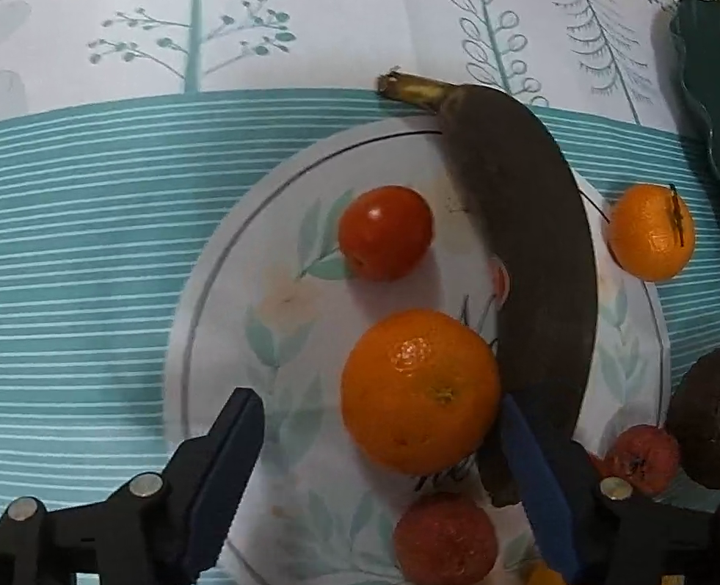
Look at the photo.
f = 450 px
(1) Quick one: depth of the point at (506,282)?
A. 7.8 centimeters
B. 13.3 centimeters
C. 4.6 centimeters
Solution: B. 13.3 centimeters
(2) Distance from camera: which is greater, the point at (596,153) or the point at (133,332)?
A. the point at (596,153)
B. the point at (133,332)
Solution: A. the point at (596,153)
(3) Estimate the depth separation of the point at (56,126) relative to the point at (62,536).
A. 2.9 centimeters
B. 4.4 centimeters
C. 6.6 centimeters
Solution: C. 6.6 centimeters
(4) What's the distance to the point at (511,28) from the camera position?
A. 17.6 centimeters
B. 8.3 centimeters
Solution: A. 17.6 centimeters
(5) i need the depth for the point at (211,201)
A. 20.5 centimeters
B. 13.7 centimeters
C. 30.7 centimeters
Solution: B. 13.7 centimeters
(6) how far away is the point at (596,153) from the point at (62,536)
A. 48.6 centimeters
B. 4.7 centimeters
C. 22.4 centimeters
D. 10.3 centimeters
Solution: C. 22.4 centimeters
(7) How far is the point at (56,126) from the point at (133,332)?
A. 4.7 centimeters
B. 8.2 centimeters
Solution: B. 8.2 centimeters
